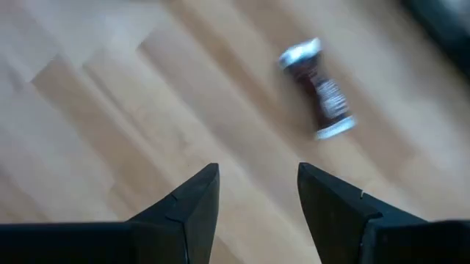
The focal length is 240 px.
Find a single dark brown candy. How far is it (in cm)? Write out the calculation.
Position in the image: (317, 88)
Endpoints: (296, 44), (335, 134)
Span in pixels = sqrt((335 - 296)^2 + (134 - 44)^2) = 98 px
Physical span: about 8.4 cm
Distance = focal length * physical span / span in pixels = 240 * 8.4 / 98 = 20.6 cm
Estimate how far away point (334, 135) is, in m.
0.209
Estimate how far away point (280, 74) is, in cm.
20.5
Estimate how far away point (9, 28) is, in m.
0.209
